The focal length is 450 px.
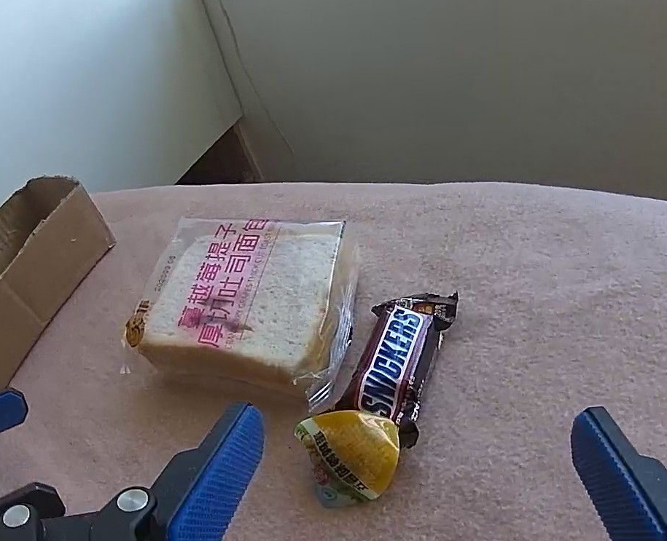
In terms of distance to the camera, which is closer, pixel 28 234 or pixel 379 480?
pixel 379 480

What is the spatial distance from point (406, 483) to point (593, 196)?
19.6 cm

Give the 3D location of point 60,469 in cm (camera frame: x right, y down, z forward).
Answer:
(-16.7, 11.2, 21.1)

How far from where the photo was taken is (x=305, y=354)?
0.186m

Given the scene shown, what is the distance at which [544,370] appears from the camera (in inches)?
6.77

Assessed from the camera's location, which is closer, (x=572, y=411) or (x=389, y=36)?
(x=572, y=411)

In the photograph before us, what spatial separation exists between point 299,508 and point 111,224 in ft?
1.062

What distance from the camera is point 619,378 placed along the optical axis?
15.7 centimetres

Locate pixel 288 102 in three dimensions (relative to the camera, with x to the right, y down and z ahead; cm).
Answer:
(-8.4, -28.4, 72.5)

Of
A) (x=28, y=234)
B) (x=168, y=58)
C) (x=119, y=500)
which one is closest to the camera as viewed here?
(x=119, y=500)

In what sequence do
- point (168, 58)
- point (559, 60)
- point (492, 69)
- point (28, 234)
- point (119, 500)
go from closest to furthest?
point (119, 500), point (28, 234), point (559, 60), point (492, 69), point (168, 58)

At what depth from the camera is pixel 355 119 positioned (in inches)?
27.45

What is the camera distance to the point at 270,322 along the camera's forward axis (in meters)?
0.197

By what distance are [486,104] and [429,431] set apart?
54.3 cm

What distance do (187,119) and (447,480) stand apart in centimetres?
70.4

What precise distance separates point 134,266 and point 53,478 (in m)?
0.169

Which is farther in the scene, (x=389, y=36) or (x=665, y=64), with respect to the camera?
(x=389, y=36)

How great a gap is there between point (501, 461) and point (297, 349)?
3.73 inches

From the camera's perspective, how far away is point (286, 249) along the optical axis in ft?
0.714

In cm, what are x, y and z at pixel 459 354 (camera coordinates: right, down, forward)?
(5.6, 3.8, 19.2)

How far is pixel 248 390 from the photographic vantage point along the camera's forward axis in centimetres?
21.1

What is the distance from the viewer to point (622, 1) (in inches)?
15.61

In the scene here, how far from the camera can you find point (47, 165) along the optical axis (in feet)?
1.605
